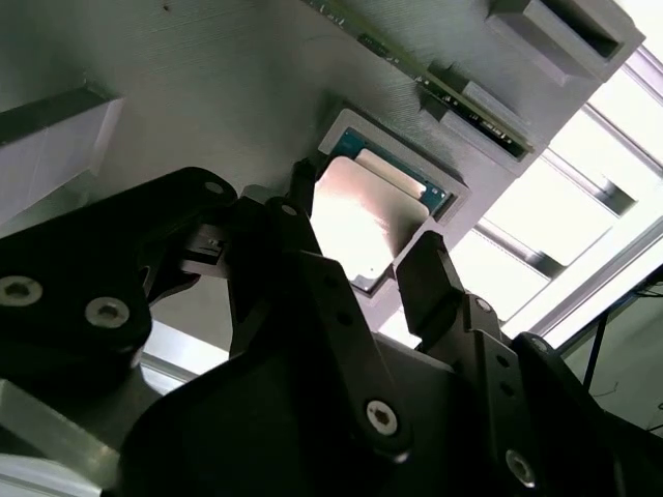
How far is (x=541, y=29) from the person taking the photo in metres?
0.11

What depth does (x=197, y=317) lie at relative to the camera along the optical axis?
7.71 inches

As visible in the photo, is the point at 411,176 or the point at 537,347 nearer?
the point at 537,347

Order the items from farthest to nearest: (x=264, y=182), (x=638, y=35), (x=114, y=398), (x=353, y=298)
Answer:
1. (x=264, y=182)
2. (x=638, y=35)
3. (x=353, y=298)
4. (x=114, y=398)

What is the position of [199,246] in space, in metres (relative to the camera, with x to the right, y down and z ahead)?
(-0.035, 0.000, 0.109)

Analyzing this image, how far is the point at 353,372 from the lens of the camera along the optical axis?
0.230 feet

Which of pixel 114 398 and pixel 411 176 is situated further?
pixel 411 176

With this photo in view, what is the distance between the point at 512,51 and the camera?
13.6 cm

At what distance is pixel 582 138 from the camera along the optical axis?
0.16 m

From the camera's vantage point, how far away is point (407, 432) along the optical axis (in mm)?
64

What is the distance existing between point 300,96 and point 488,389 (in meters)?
0.11

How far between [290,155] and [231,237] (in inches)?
2.16

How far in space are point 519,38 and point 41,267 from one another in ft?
0.48

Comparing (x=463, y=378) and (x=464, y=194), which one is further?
(x=464, y=194)

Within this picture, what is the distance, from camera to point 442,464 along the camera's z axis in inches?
2.71

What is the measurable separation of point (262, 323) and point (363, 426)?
0.133ft

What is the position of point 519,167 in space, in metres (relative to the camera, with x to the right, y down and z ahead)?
(0.062, -0.026, 0.134)

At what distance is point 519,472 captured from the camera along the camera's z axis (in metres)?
0.07

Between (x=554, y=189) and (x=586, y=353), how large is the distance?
1.10 m

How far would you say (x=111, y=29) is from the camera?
5.19 inches

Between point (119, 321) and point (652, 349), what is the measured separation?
1.40 meters

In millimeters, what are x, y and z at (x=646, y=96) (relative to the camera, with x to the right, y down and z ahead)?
(116, -55, 149)

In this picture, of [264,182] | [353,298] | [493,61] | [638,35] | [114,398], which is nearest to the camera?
[114,398]
